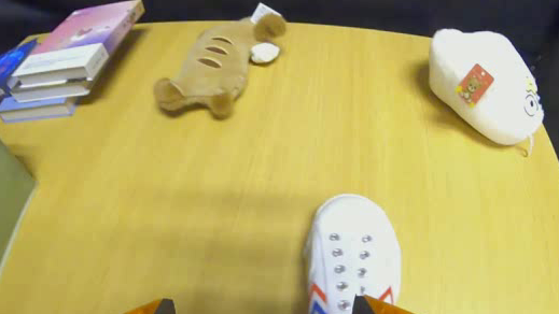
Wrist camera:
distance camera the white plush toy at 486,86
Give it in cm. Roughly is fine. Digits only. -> 35
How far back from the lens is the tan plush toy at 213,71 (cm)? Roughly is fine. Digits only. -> 47
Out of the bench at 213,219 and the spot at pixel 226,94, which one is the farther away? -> spot at pixel 226,94
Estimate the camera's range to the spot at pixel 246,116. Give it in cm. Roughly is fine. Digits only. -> 49
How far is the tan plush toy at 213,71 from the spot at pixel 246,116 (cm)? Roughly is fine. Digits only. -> 9
